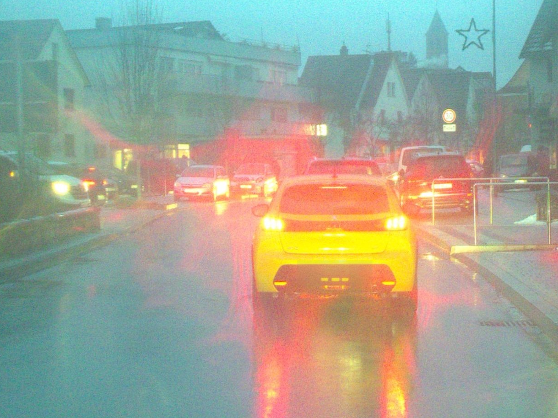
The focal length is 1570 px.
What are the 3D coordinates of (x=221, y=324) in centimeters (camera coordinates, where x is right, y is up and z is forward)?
(-55, -112, 1529)

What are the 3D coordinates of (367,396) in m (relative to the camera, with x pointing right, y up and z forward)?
(0.87, -1.83, 15.37)

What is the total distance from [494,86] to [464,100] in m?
1.45

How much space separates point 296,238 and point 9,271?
289 inches

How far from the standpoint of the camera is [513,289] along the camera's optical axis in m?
18.8

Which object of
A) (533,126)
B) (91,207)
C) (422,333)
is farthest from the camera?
(533,126)

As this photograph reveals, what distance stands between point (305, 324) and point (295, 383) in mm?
591

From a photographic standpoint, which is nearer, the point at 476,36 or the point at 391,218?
the point at 391,218

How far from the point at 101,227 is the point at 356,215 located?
1987 cm

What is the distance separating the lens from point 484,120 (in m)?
68.3

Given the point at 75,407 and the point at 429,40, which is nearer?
the point at 75,407

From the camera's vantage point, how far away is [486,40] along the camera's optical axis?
59.2 metres

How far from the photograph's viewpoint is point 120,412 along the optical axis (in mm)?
9681

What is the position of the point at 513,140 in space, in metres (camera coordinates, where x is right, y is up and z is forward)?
(10.20, 2.95, 67.88)

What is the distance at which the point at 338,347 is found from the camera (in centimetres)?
1537

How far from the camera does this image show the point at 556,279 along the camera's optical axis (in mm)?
20145

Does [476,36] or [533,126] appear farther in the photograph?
[533,126]

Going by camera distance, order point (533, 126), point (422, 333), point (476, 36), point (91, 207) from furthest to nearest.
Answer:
point (533, 126) → point (476, 36) → point (91, 207) → point (422, 333)

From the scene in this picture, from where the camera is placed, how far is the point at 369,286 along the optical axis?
15366 millimetres

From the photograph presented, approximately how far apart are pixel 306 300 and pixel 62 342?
2.77 m

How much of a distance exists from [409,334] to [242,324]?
1.64 metres

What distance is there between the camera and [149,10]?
54.7 meters

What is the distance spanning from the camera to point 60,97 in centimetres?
3839
